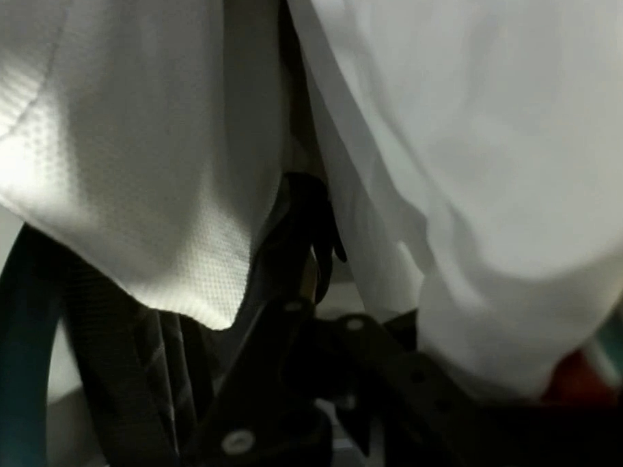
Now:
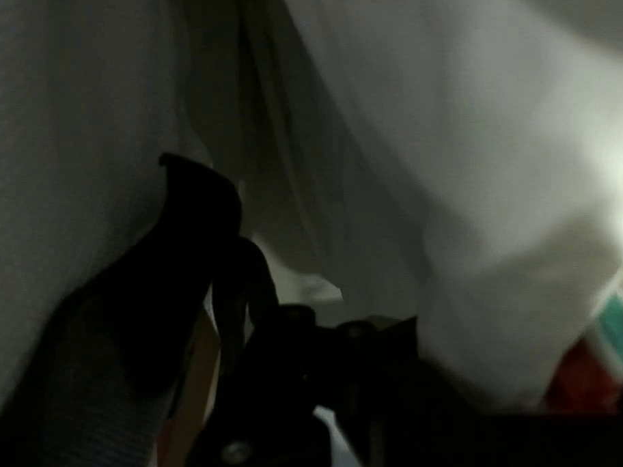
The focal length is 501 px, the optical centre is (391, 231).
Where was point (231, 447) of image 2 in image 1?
on the gripper
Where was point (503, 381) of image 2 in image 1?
on the gripper
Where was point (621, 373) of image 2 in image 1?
on the gripper
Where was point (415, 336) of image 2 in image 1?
on the gripper
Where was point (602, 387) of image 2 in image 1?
on the gripper
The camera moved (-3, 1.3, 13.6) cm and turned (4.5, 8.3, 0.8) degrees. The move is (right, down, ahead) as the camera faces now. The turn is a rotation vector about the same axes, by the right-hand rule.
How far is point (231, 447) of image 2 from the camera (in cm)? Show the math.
Match in image 1: it moves with the camera, so can't triangulate
Depth by eye ≈ 8.3 cm
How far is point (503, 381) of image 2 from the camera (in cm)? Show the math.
Match in image 1: it moves with the camera, so can't triangulate
Depth by eye ≈ 9.6 cm
